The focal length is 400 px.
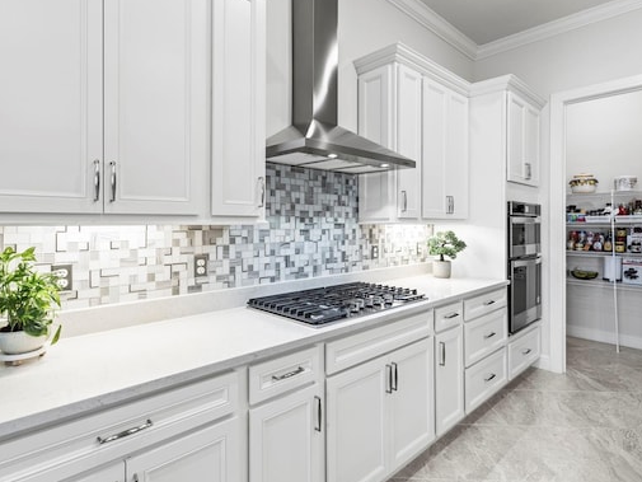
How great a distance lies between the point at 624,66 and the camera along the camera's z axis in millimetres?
3336

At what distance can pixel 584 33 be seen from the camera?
3.52 m

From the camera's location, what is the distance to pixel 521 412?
2.91 meters

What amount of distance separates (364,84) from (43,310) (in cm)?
233

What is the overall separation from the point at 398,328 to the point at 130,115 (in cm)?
152

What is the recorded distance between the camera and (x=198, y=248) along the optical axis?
1941 mm

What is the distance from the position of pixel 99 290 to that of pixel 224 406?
740 mm

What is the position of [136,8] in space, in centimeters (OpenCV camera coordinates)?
(-65, -82, 138)

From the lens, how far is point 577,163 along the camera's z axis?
4.87 m

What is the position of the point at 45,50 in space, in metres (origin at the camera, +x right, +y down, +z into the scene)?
(-0.85, -0.59, 1.19)

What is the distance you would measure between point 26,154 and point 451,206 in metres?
2.70

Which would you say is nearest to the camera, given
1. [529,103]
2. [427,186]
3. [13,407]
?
[13,407]

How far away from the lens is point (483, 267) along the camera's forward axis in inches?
130

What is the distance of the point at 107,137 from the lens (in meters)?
1.32

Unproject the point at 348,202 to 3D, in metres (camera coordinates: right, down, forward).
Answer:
(0.19, -0.26, 2.75)

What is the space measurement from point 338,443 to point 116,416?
0.99 meters

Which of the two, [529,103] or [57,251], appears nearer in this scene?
[57,251]

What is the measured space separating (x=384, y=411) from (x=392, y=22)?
9.13 ft

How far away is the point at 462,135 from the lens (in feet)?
10.5

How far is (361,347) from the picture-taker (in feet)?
6.02

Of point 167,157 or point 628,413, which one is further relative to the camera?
point 628,413

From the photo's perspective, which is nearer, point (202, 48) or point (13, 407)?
point (13, 407)

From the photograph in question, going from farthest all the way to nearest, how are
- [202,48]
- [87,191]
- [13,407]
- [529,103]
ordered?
1. [529,103]
2. [202,48]
3. [87,191]
4. [13,407]
